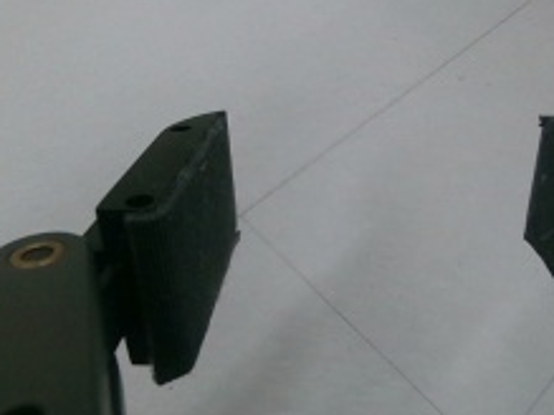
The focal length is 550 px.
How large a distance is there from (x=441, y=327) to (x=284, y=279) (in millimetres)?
44

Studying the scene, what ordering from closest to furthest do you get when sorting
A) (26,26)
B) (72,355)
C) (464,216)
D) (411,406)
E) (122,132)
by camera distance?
(72,355), (411,406), (464,216), (122,132), (26,26)

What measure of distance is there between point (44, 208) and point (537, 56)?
6.88 inches

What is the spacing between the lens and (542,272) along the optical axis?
0.490ft

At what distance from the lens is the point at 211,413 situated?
0.442 ft

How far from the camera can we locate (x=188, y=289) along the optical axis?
92 mm

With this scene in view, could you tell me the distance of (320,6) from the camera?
0.693 ft

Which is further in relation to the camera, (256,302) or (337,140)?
(337,140)

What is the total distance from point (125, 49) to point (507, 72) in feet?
0.448

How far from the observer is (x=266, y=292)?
5.93 inches

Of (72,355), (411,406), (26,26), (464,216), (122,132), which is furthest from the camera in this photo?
(26,26)

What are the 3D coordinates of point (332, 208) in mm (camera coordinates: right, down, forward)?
(17, 0, 164)

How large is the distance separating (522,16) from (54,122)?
175 mm

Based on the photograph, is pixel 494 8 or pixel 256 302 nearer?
pixel 256 302

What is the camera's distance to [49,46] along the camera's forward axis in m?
0.202

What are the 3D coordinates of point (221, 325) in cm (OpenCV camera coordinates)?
(-1.4, 3.1, 14.6)

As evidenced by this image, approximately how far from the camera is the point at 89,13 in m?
0.211

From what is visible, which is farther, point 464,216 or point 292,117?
point 292,117

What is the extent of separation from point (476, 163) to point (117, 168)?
112mm

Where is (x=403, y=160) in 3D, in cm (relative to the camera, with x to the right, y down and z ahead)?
(4.1, -1.5, 17.2)

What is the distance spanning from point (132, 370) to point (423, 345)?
7.4 centimetres

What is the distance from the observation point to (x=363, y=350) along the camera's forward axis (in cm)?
14.1

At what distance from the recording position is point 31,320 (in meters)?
0.071
